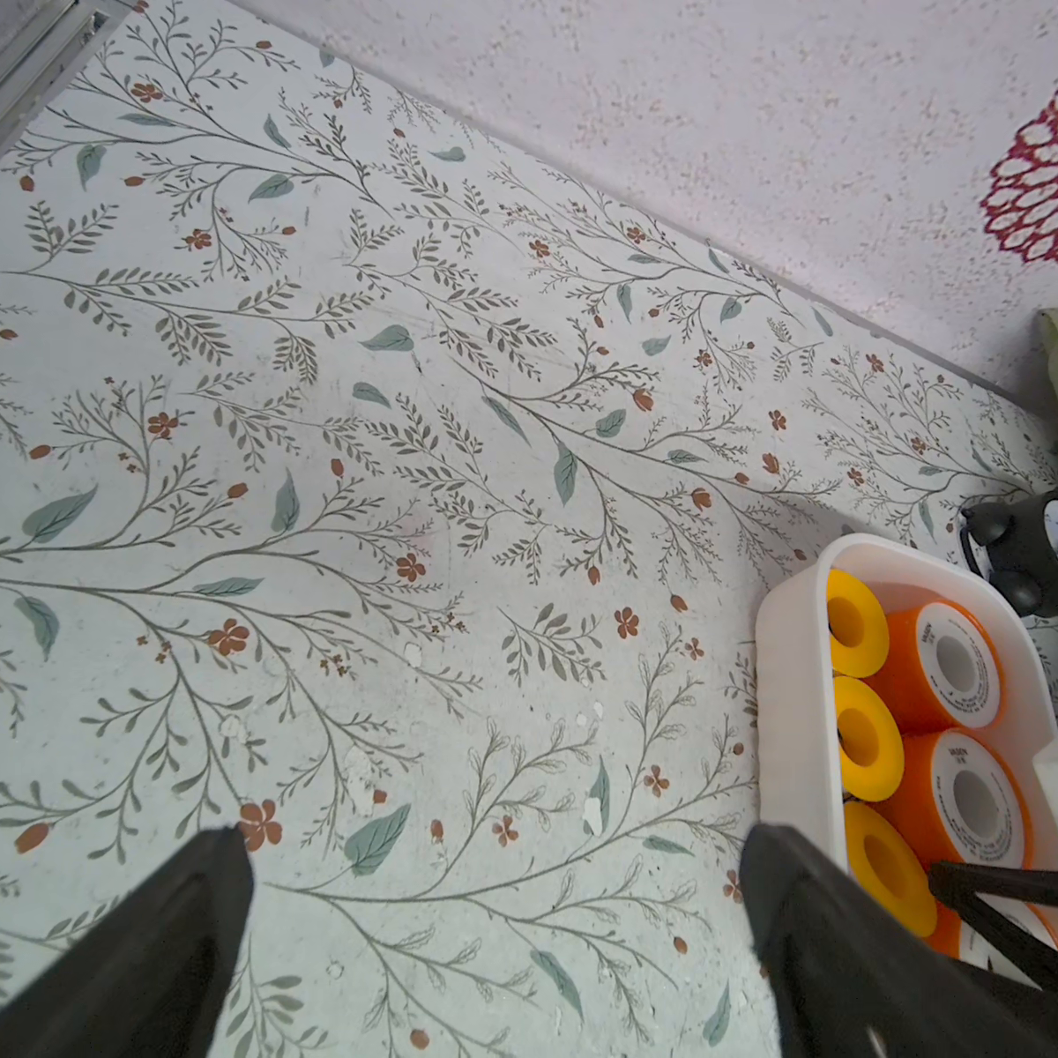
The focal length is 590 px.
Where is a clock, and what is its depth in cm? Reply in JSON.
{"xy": [1055, 570], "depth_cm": 42.7}
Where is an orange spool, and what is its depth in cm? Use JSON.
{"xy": [937, 681], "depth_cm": 32.9}
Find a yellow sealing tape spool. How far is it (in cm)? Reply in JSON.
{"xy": [855, 611], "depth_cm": 33.7}
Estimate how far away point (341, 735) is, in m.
0.265
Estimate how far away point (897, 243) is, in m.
0.497
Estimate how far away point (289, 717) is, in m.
0.261
